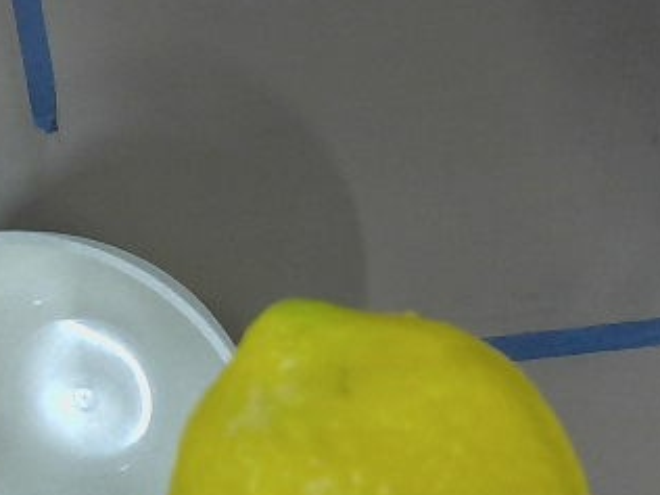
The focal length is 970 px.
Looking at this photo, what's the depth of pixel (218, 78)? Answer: 33.4cm
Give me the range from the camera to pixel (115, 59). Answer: 33.4cm
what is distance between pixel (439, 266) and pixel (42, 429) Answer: 15.8cm
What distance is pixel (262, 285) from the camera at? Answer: 34.9cm
